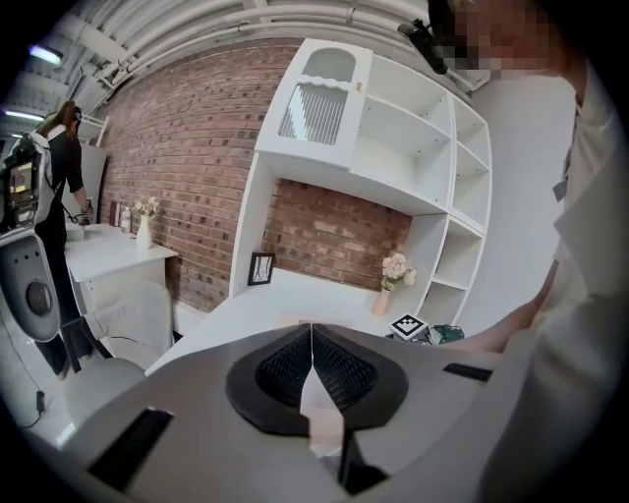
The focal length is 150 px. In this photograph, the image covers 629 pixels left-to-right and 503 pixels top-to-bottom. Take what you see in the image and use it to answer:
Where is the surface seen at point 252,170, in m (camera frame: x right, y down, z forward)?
(-0.190, -0.255, 0.411)

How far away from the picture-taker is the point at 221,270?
0.786 metres

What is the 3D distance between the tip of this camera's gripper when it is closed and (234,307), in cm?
45.2

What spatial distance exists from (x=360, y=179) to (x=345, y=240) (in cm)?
36.2

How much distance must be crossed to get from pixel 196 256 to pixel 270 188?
0.638 m

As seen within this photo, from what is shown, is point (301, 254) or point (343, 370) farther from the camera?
point (301, 254)

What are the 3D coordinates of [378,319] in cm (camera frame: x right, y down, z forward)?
(29.5, 30.5, 59.7)

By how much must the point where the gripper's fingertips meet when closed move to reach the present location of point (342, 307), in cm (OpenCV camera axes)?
(12.8, 20.2, 54.3)

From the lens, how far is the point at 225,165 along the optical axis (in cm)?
68.9

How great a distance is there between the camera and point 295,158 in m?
0.406

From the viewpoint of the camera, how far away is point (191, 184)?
0.700 metres

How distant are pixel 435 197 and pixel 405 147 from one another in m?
0.313

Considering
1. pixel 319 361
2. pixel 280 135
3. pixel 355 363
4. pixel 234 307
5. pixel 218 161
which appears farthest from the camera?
pixel 218 161

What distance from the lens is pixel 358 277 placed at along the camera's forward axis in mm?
793

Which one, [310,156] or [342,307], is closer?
[310,156]

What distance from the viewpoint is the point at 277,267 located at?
784mm

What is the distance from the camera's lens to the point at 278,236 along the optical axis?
2.478 ft

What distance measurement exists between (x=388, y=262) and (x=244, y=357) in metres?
0.624

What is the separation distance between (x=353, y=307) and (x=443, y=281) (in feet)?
1.369

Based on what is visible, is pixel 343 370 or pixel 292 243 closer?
pixel 343 370

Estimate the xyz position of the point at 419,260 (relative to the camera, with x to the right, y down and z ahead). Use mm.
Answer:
(449, 39, 549)

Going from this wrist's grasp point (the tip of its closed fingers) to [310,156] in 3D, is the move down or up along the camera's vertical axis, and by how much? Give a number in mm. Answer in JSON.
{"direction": "up", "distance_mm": 333}

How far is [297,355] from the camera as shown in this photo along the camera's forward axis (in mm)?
84

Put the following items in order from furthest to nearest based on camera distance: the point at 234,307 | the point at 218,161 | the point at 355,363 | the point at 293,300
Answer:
the point at 218,161
the point at 293,300
the point at 234,307
the point at 355,363

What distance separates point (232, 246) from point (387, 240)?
33.62 inches

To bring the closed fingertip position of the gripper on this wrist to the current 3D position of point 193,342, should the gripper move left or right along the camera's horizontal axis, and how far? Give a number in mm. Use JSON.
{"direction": "left", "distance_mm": 290}

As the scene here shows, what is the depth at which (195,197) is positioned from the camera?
715mm
